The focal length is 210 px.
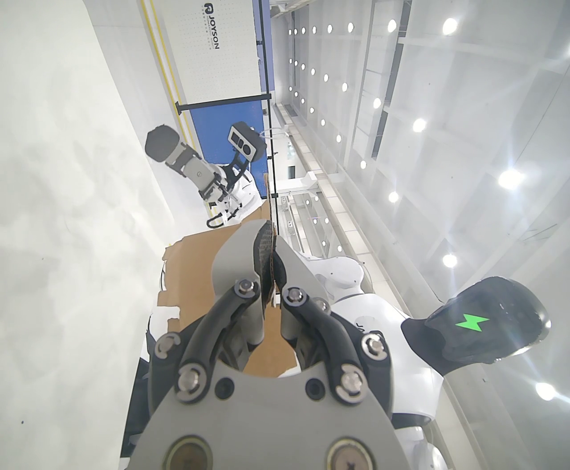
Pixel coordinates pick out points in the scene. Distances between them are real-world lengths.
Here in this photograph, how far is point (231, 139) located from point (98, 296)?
0.364 metres

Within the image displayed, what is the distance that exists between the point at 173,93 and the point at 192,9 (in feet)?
2.830

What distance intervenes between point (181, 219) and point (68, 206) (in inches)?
86.35

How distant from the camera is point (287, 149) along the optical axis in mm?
6809

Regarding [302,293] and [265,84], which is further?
[265,84]

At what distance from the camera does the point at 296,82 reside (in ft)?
22.185

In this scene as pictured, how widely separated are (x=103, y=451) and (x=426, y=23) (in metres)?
5.565

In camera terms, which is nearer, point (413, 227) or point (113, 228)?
point (113, 228)

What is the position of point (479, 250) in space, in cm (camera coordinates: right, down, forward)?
(338.6, 18.8, 328.9)

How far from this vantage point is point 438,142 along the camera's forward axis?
138.80 inches

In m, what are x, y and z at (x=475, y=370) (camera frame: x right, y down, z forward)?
(3.521, 2.278, 3.371)

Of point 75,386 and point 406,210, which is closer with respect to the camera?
point 75,386

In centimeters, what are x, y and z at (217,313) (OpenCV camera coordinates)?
(-2.0, 2.7, 7.8)

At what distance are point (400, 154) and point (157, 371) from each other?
17.668ft

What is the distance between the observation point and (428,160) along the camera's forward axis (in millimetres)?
3800

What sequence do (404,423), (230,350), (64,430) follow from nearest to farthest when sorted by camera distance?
(230,350) → (64,430) → (404,423)

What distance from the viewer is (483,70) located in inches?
103.94

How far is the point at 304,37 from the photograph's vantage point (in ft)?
19.161

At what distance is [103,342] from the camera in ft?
1.158

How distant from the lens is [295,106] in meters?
7.275

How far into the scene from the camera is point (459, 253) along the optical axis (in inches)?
141.32

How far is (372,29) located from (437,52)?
1.726 m

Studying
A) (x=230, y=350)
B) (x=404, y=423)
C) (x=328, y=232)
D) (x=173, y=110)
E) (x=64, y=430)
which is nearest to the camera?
(x=230, y=350)
